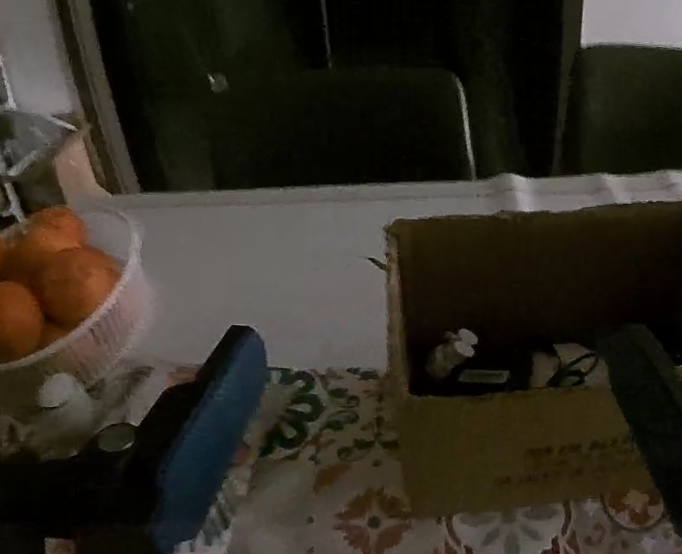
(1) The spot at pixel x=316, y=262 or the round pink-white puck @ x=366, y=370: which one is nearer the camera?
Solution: Round pink-white puck not found.
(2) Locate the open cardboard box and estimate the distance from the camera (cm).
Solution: x=530, y=456, 27.2 cm
